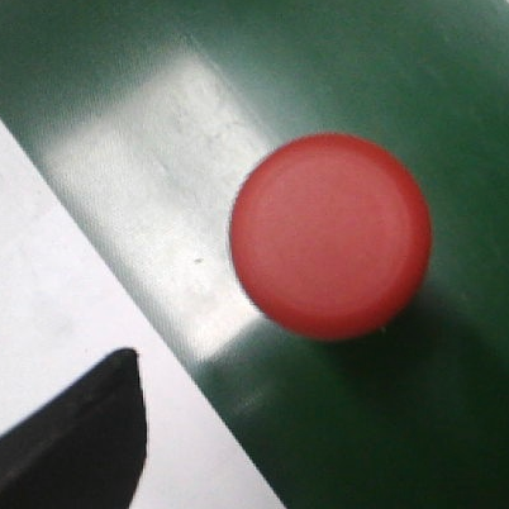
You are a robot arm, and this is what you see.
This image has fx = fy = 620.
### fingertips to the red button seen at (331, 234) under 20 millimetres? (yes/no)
no

